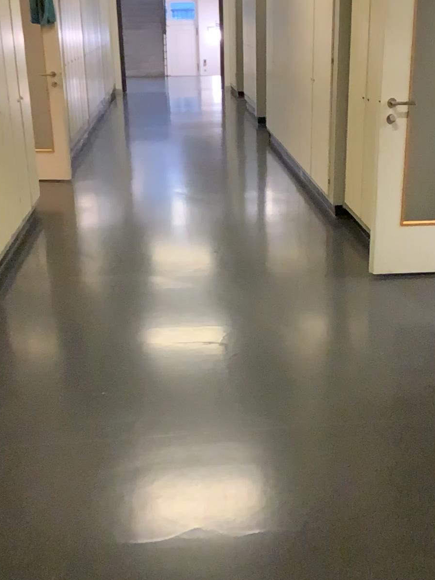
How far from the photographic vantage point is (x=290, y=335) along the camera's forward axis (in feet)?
12.1

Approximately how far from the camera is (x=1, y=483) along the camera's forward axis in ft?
8.50

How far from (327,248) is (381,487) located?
8.41ft

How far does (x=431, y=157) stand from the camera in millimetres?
4452

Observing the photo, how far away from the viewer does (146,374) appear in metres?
3.33

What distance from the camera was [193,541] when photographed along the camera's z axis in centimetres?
228

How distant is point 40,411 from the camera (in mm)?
3052

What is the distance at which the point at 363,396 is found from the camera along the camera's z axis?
3.07 m

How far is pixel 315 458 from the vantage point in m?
2.67

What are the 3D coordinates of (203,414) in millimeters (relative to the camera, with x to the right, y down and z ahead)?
(-52, 482, 2984)

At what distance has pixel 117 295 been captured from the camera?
4241mm

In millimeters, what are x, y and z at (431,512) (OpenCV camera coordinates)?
(659, 683, 2364)

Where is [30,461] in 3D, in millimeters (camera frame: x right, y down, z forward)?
(-654, 600, 2712)
